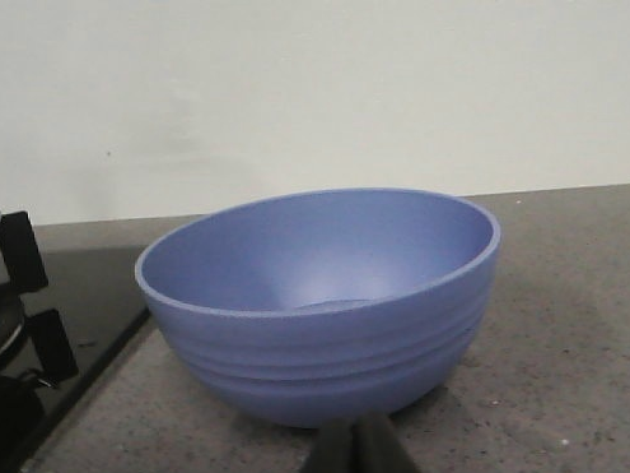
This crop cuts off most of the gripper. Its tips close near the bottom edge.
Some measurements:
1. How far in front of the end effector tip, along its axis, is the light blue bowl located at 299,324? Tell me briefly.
Roughly 3.3 inches.
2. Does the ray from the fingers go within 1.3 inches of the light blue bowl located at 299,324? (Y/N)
Y
